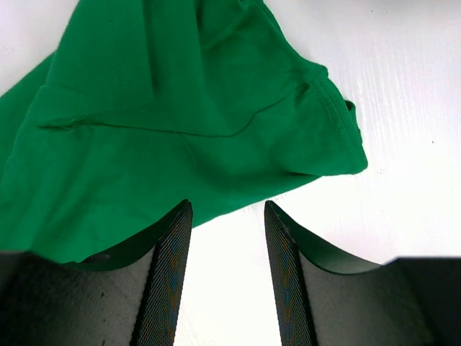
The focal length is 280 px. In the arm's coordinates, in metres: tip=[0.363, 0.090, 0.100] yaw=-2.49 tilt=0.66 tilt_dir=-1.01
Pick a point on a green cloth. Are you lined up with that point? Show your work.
Green cloth: pixel (162, 102)
Going straight down, the gripper lands at: (221, 177)
Error right in the picture ≈ -0.040 m
Error up in the picture ≈ 0.055 m
Picture right, in the arm's axes = (cos(yaw), sin(yaw)) = (cos(-2.49), sin(-2.49)) = (-0.795, -0.606)
Picture up, in the arm's axes = (-sin(yaw), cos(yaw)) = (0.606, -0.795)
Move = error right × picture right + error up × picture up = -0.040 × (-0.795, -0.606) + 0.055 × (0.606, -0.795) = (0.065, -0.019) m
New position = tip + move = (0.363, 0.090) + (0.065, -0.019) = (0.428, 0.071) m
Distance to move = √(0.065² + (-0.019)²) = 0.068 m
Lined up (within 0.02 m)? 0.068 ≥ 0.02, so no
